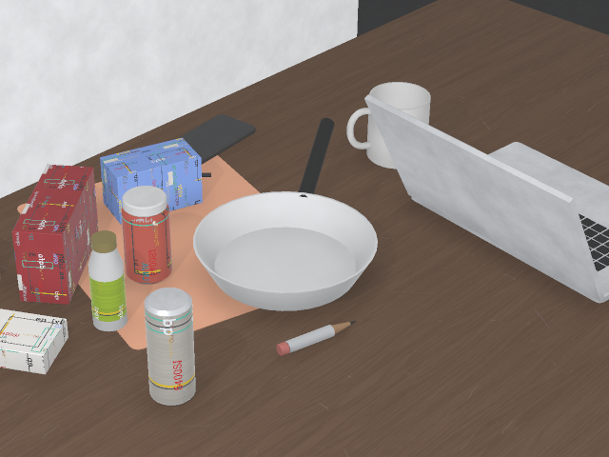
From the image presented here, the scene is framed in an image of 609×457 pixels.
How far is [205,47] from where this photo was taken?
100.27 inches

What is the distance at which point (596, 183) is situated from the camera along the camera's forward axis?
1964mm

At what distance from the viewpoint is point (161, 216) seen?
1706mm

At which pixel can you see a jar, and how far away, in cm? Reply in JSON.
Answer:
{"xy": [147, 234], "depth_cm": 170.7}

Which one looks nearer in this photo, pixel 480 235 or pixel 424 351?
pixel 424 351

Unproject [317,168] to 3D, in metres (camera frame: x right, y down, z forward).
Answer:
(0.018, -0.085, 1.906)

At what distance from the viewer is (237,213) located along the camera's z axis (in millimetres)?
1846

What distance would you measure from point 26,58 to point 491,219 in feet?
2.891

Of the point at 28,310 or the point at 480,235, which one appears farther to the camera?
the point at 480,235

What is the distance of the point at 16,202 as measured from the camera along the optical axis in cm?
192.2

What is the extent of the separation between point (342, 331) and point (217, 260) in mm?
218

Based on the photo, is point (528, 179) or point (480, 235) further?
point (480, 235)

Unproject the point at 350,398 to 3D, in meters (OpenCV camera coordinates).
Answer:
(0.053, 0.196, 1.571)

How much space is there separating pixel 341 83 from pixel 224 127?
25.3 cm

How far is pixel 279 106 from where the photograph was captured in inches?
85.71

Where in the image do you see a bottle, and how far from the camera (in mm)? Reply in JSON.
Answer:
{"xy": [107, 283], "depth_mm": 1631}

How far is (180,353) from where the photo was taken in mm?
1515

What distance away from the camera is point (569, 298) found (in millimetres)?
1744

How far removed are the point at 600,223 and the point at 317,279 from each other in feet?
1.357
